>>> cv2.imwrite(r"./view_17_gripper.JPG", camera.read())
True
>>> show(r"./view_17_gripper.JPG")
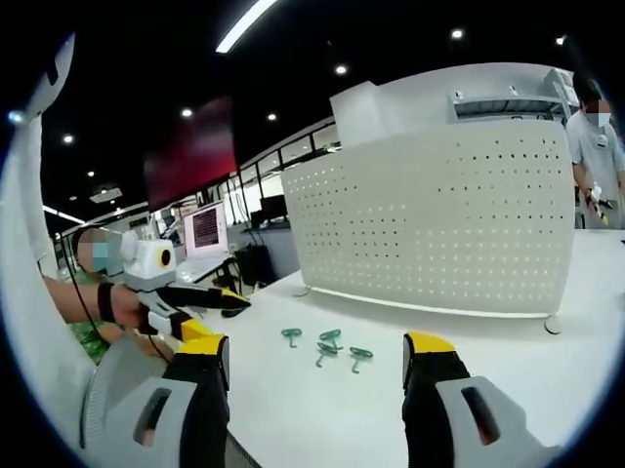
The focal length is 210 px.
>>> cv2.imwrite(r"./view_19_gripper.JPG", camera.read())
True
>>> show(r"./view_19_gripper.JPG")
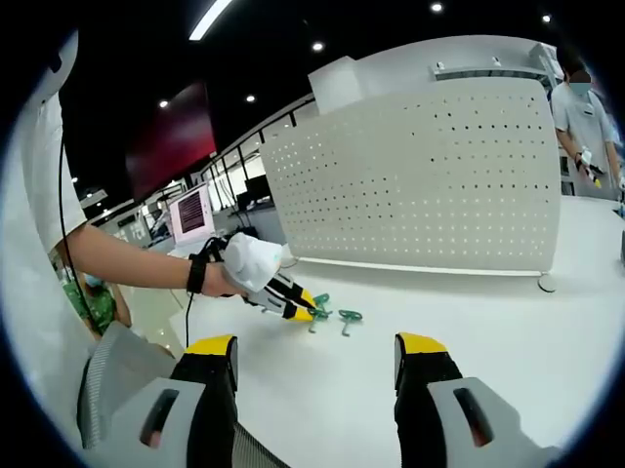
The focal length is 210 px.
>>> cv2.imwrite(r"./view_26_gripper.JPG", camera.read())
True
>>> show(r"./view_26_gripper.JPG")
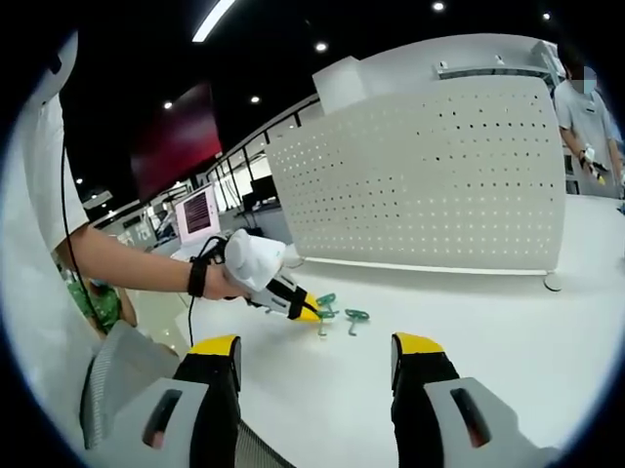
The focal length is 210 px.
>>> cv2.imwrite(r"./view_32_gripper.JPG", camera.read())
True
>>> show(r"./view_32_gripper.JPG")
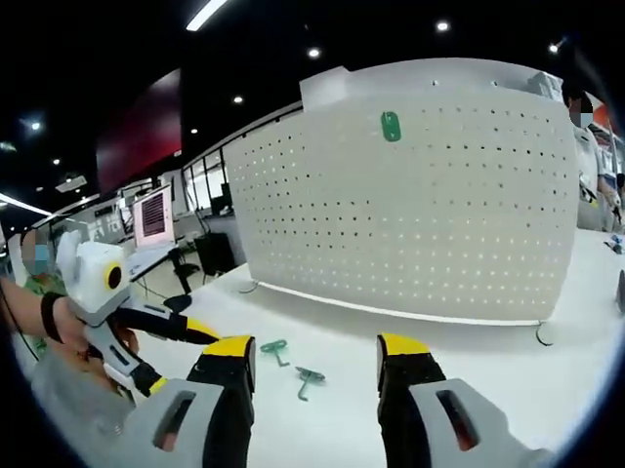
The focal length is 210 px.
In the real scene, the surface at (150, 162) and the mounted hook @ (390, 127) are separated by 72.4 centimetres, point to point.
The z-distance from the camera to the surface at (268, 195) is 41.2 centimetres.
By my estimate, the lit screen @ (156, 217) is 64.6 centimetres from the camera.
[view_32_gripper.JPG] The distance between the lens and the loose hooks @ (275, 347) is 29.8 centimetres.
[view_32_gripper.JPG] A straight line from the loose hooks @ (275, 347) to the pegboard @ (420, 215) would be 30.1 centimetres long.
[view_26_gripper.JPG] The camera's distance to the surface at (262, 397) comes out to 22.1 centimetres.
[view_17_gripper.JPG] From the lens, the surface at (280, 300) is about 60.1 centimetres away.
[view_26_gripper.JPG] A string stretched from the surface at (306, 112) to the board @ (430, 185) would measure 397.3 centimetres.
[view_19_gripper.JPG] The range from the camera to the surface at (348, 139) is 38.4 centimetres.
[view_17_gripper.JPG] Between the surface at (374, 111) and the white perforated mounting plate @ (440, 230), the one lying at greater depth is the surface at (374, 111).
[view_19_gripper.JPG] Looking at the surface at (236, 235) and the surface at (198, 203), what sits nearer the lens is the surface at (236, 235).
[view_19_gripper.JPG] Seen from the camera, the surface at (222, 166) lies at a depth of 527.4 centimetres.
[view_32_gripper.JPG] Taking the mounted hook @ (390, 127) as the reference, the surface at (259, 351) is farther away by 5.9 centimetres.
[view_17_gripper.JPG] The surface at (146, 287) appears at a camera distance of 18.7 centimetres.
